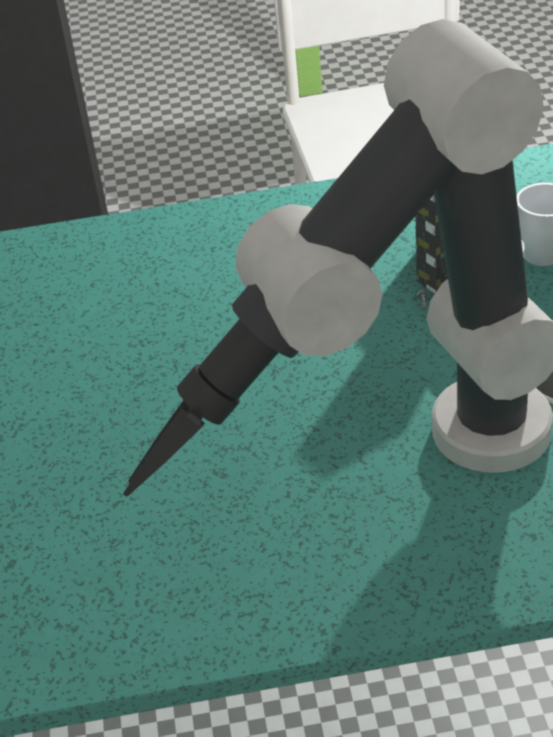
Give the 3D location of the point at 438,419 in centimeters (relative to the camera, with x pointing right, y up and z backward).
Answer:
(19.4, -6.2, -156.4)

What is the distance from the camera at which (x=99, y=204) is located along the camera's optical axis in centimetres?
279.1

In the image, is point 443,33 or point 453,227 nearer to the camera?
point 443,33

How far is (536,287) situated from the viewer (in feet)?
5.887

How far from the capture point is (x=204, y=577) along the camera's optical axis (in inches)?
57.37

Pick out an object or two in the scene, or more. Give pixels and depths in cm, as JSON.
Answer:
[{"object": "bolt", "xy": [423, 297], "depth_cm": 178.3}]

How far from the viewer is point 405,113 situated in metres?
1.250

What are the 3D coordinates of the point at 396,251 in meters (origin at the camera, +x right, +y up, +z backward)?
(0.173, 0.169, -1.885)

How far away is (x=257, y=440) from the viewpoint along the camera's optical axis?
1.616 meters

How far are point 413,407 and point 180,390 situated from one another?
15.79 inches

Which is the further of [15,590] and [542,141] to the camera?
[542,141]

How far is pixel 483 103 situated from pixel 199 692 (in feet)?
2.161

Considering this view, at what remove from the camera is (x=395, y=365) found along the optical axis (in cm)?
169.7

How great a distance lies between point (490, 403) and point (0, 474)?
23.76 inches

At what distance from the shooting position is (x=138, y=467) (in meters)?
1.397

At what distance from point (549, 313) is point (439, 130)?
59.5 centimetres

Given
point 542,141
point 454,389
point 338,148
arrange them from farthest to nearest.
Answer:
point 542,141 > point 338,148 > point 454,389

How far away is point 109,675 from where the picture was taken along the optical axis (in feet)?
4.489
